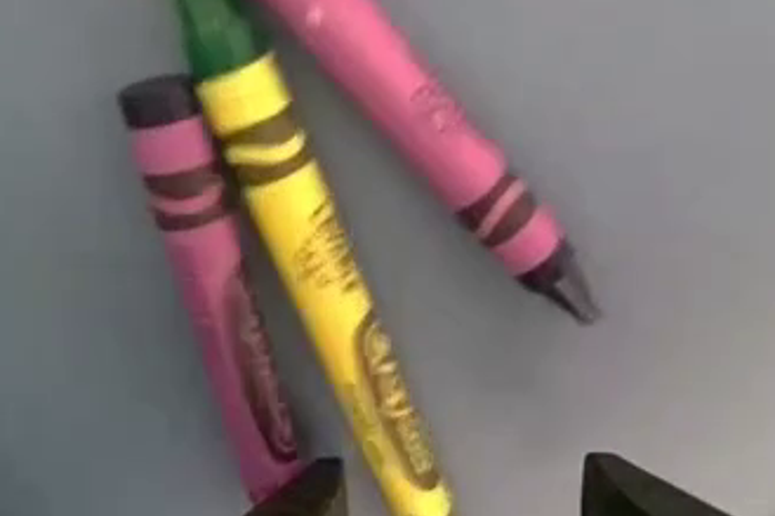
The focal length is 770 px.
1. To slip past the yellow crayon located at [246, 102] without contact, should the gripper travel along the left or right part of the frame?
right
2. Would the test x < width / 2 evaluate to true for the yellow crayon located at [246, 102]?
yes
